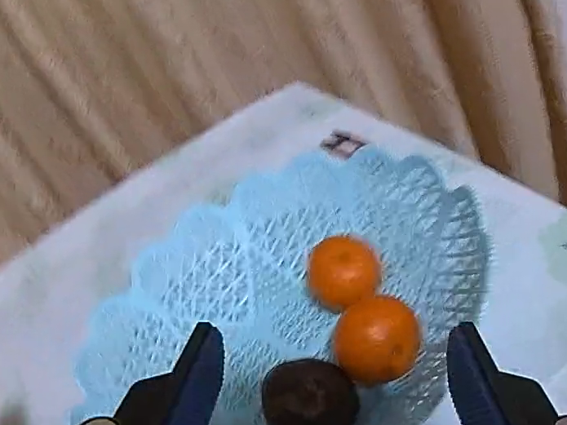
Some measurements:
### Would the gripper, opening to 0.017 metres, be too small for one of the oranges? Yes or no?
Yes.

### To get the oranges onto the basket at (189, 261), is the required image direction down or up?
up

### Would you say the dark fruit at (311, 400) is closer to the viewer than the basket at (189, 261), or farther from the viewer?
closer

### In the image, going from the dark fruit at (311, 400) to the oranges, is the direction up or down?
up

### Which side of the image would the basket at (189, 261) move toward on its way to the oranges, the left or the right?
right

